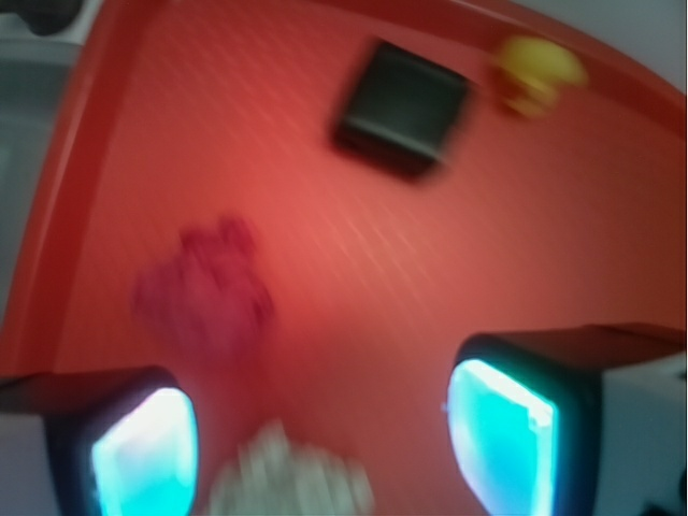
can see the white paper wad: yes
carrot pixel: no carrot visible
